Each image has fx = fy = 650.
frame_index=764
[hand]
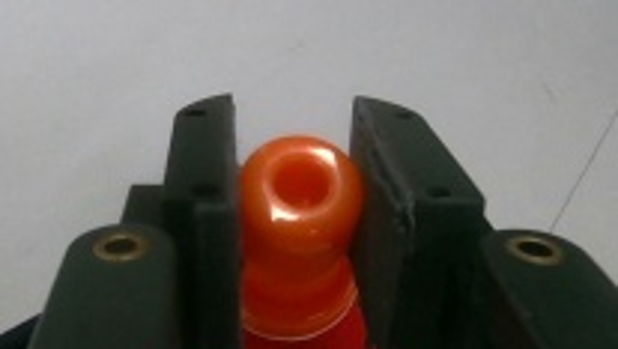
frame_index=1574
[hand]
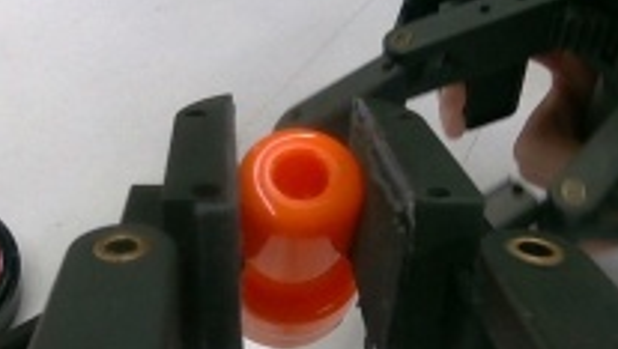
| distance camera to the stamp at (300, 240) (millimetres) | 97 |
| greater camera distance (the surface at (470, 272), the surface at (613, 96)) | surface at (613, 96) |
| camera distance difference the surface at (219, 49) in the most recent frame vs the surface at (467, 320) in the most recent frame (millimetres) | 251 |
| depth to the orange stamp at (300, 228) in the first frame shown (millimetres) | 98 |
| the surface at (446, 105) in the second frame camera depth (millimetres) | 218 |
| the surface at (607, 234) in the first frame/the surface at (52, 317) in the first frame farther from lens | surface at (607, 234) in the first frame |
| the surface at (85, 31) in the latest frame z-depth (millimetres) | 317 |
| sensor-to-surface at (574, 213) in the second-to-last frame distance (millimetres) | 176 |
